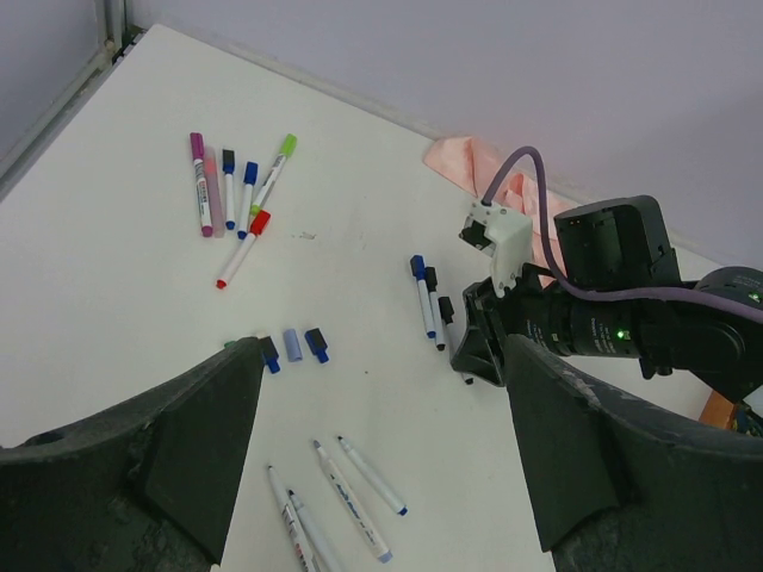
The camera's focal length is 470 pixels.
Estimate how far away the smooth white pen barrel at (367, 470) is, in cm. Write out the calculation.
True size ≈ 8.5 cm
Edges: (339, 437), (404, 513)
Apparent size = √((404 − 339)² + (513 − 437)²) = 100 px
Distance from the camera = focal length × true size / apparent size = 470 × 8.5 / 100 = 40.0 cm
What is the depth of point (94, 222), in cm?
42.8
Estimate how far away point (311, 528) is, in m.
0.36
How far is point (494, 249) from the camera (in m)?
0.39
